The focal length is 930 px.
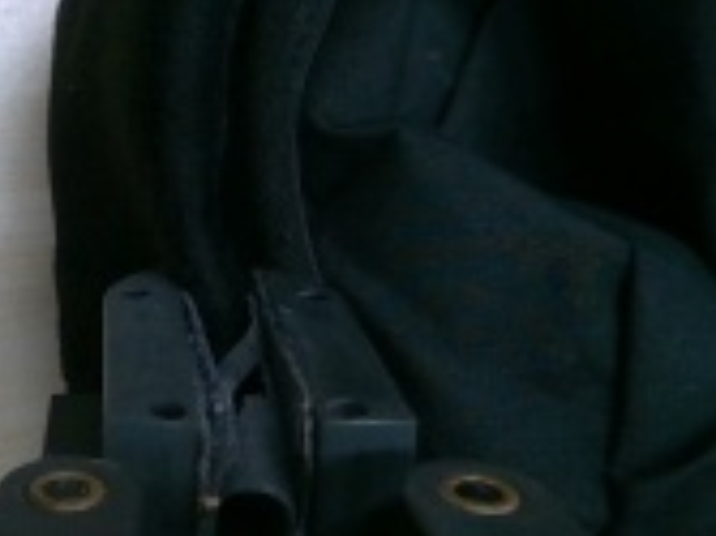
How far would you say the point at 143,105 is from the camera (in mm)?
104

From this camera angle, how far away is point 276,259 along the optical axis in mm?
111

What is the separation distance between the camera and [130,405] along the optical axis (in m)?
0.080

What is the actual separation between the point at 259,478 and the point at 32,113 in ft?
0.357

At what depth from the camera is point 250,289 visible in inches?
4.33

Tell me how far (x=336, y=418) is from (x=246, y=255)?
3.6cm

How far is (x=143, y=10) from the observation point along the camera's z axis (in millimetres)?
102

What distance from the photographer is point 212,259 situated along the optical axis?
10.6cm

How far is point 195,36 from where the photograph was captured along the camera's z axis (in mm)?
101

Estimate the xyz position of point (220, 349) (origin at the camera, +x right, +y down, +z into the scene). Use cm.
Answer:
(-1.6, 0.9, 10.4)

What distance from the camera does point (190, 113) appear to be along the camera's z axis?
10.2 centimetres

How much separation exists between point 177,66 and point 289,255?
0.026m

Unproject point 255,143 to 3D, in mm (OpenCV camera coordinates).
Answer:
(-12, -14, 107)

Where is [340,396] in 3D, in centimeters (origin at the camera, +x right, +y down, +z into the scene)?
(-0.2, 1.1, 8.3)

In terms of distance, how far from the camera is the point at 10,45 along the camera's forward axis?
0.551 ft
